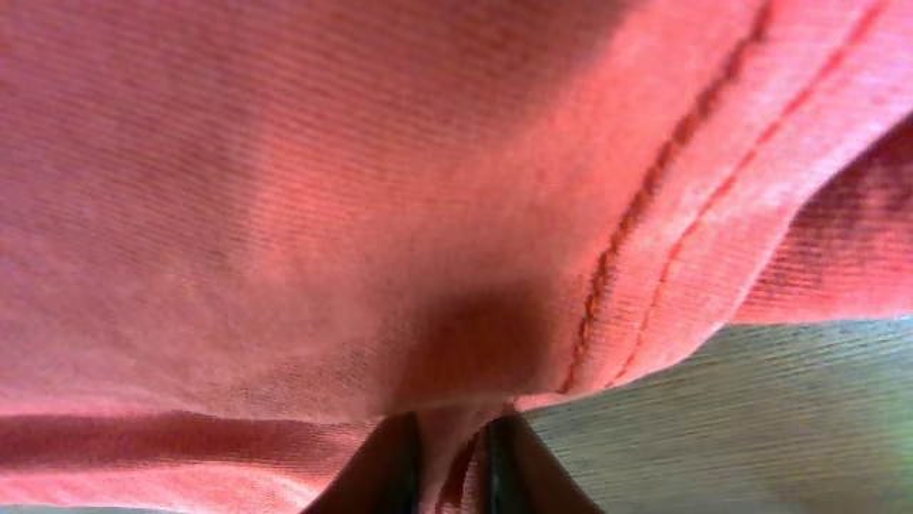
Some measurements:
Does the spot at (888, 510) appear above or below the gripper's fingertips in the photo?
Below.
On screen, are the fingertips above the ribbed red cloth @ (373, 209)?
No.
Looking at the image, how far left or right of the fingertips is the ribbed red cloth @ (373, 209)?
Left: 11 mm.
